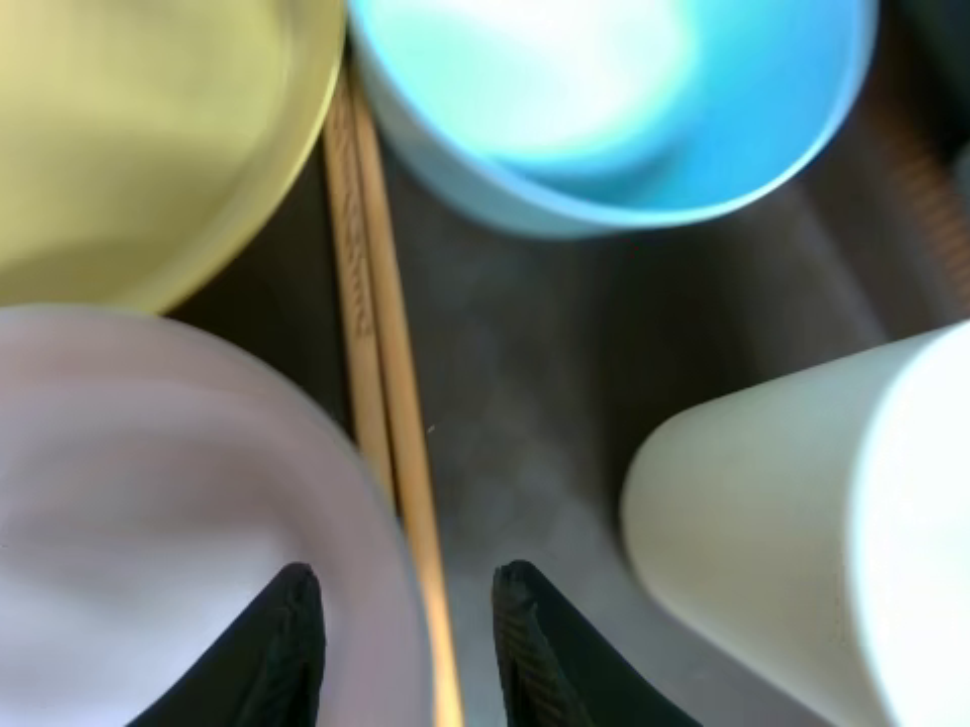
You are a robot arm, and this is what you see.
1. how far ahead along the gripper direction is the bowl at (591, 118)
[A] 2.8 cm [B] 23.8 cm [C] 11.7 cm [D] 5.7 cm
C
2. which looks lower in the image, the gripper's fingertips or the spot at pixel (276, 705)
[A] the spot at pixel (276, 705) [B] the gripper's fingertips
A
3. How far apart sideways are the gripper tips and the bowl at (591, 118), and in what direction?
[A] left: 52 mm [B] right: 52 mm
B
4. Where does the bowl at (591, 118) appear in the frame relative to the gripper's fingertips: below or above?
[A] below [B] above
B
